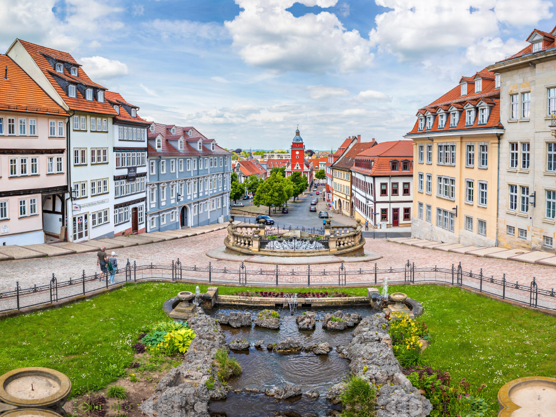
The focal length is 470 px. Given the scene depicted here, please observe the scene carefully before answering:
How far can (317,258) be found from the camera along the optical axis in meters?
29.8

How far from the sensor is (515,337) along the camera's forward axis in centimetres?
1528

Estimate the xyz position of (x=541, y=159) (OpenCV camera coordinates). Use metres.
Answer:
(16.40, -3.06, 29.00)

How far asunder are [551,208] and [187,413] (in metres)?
26.0

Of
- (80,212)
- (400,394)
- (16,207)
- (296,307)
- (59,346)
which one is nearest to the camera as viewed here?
(400,394)

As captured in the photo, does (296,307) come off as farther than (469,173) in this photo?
No

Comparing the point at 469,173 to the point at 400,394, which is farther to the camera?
the point at 469,173

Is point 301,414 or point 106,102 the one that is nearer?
point 301,414

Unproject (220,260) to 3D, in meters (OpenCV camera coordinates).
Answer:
(-3.67, 3.29, 29.87)

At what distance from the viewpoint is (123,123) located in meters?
44.5

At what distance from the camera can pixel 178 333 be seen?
1560cm

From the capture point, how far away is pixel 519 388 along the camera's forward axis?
34.5 ft

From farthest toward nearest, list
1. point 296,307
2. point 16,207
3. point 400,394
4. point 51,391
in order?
point 16,207 > point 296,307 > point 400,394 > point 51,391

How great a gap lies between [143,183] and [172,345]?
3642cm

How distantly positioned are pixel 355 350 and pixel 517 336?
5352 mm

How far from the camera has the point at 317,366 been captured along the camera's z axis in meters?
15.3

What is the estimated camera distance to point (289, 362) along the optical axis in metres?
15.6

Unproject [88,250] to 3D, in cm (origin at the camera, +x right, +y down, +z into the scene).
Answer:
(-1271, 279, 3160)

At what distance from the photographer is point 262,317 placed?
18726 millimetres

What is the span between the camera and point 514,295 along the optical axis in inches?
758

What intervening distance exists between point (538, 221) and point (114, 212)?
113 feet

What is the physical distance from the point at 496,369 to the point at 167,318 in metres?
11.4

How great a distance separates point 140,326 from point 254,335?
13.7 ft
